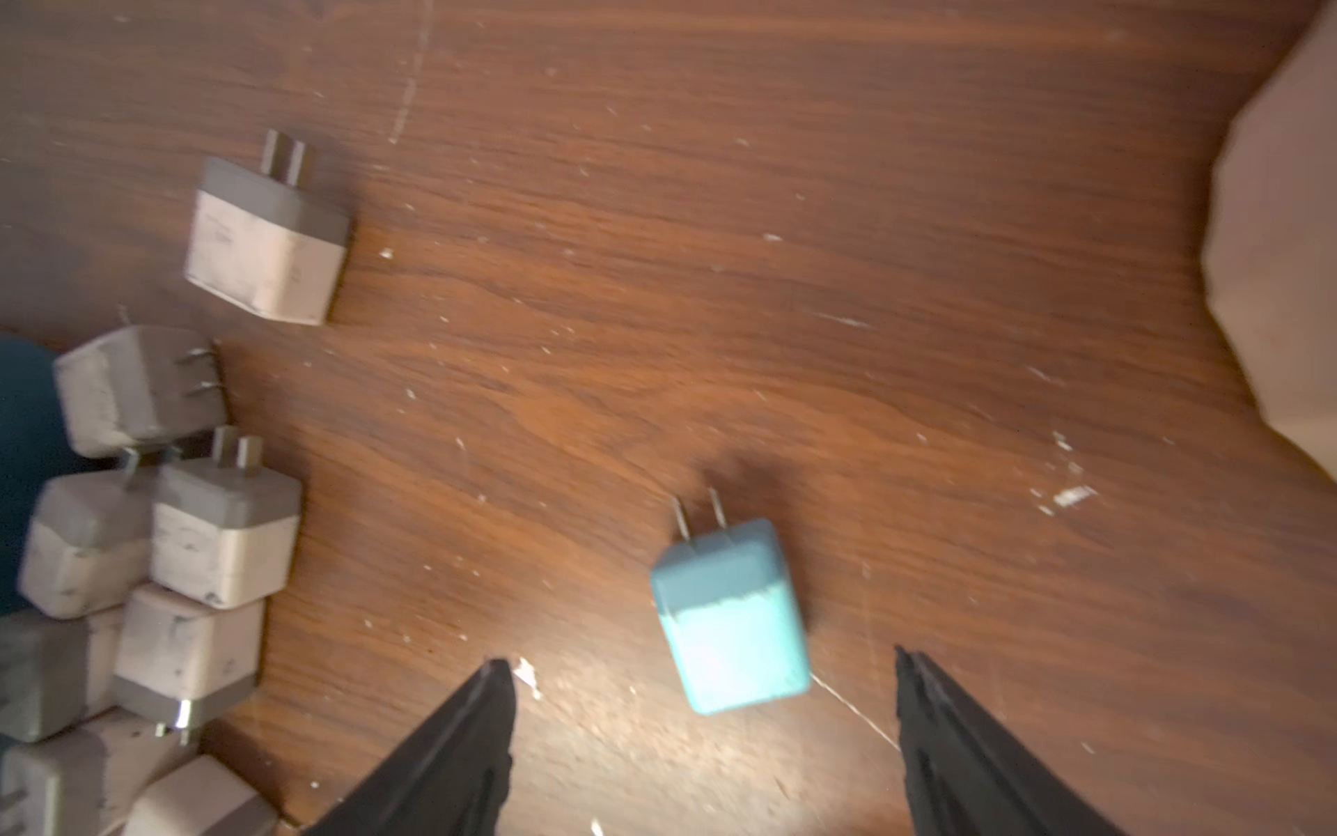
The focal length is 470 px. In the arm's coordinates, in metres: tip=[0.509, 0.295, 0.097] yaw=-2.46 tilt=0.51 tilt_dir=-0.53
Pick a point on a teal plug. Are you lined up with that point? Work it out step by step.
Teal plug: pixel (721, 584)
Spot straight below the gripper: (708, 609)
Gap right in the picture ≈ 0.004 m
Gap up in the picture ≈ 0.006 m
Picture right, in the arm's axes = (cos(yaw), sin(yaw)) = (cos(-2.46), sin(-2.46)) = (-0.777, -0.630)
Picture up, in the arm's axes = (-sin(yaw), cos(yaw)) = (0.630, -0.777)
Move = gap right · picture right + gap up · picture up = 0.004 · (-0.777, -0.630) + 0.006 · (0.630, -0.777) = (0.001, -0.007) m
Target = tip + move = (0.509, 0.295) + (0.001, -0.007) = (0.510, 0.288) m
Length of the move = √(0.001² + (-0.007)²) = 0.007 m
Lined up (within 0.02 m)? 0.007 < 0.02, so yes
